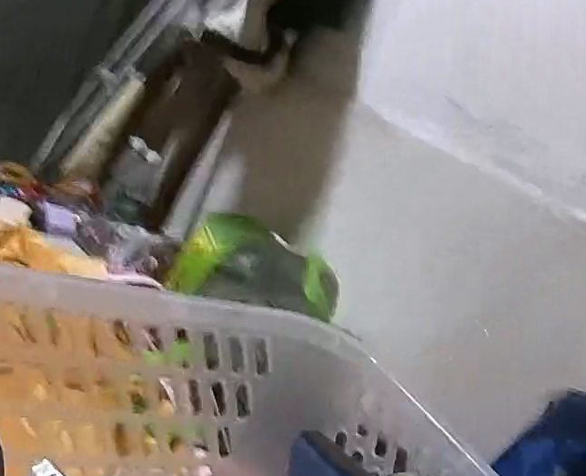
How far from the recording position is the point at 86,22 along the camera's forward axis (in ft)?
8.14

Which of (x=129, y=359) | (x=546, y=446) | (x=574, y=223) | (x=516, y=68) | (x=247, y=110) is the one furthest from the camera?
(x=247, y=110)

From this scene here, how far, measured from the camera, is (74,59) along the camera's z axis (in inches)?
98.91

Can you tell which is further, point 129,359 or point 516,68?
point 516,68

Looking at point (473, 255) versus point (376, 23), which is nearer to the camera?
point (473, 255)

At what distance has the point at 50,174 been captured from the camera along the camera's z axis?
177.2 cm

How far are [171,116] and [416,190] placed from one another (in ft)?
2.58

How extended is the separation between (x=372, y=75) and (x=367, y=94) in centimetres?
3.6

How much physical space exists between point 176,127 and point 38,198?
0.38 metres

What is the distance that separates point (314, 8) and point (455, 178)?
17.99 inches

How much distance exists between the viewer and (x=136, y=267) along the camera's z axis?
129.3cm

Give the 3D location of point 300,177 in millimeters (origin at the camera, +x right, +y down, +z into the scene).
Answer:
(17, -119, 1357)

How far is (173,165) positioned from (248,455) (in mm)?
1314

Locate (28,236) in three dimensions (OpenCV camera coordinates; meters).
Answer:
(-0.473, -0.007, 1.155)

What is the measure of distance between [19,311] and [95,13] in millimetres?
2492

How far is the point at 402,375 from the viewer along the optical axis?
3.445 feet

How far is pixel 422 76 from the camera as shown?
113.8cm

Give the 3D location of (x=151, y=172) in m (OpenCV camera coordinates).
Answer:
(-0.329, -0.156, 1.565)

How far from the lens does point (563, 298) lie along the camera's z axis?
855 mm

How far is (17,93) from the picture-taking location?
242.8cm

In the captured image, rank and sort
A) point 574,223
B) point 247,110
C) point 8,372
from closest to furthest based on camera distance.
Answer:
point 8,372 → point 574,223 → point 247,110

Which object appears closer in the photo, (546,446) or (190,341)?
(190,341)

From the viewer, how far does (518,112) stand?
968mm
